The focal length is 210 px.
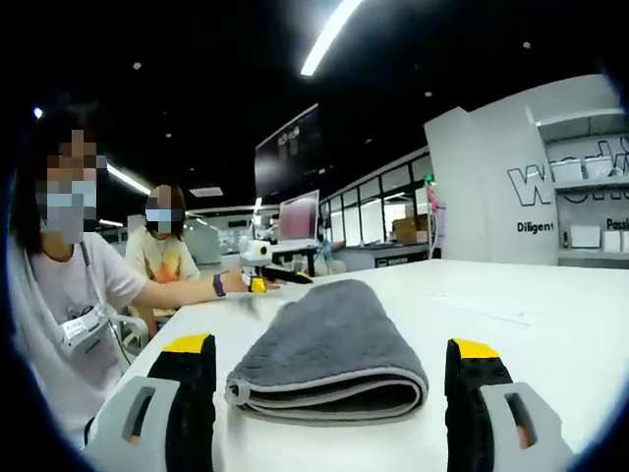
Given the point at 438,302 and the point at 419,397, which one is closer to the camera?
the point at 419,397

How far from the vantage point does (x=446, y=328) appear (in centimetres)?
27.4

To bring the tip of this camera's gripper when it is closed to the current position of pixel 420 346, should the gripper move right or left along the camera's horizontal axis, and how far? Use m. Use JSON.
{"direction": "right", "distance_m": 0.117}

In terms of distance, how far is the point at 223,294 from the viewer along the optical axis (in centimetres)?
51.0

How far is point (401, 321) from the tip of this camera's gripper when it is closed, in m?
0.257

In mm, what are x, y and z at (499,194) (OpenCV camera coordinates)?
(2014, -593, 1742)

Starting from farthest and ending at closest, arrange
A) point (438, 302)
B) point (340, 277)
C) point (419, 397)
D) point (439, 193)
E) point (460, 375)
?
1. point (439, 193)
2. point (340, 277)
3. point (438, 302)
4. point (419, 397)
5. point (460, 375)

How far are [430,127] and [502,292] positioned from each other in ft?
9.521

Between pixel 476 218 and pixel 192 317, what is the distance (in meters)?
2.717

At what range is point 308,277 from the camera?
1.788ft

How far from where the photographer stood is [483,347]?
72 millimetres

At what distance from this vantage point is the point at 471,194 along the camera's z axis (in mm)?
2048

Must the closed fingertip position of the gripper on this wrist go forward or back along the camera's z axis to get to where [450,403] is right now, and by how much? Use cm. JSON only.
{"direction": "back", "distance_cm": 7.0}

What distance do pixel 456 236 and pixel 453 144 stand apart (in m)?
1.224

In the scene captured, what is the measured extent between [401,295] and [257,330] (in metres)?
0.350

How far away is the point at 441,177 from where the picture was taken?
7.789ft

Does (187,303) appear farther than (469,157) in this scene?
No

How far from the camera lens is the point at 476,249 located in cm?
205.3

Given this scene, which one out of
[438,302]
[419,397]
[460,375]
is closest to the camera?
[460,375]

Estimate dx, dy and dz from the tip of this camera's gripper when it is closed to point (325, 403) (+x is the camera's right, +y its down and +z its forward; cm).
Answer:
(-1.1, 7.9, 1.3)

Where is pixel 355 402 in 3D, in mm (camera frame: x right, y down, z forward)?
(25, 133, 140)

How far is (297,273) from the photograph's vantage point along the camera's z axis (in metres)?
0.533

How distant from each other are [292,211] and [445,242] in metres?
2.210

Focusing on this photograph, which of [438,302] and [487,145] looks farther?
[487,145]

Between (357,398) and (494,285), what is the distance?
1.720 feet

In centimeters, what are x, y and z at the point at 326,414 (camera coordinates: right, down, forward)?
(0.1, 13.9, 13.1)

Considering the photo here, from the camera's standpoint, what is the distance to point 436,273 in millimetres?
704
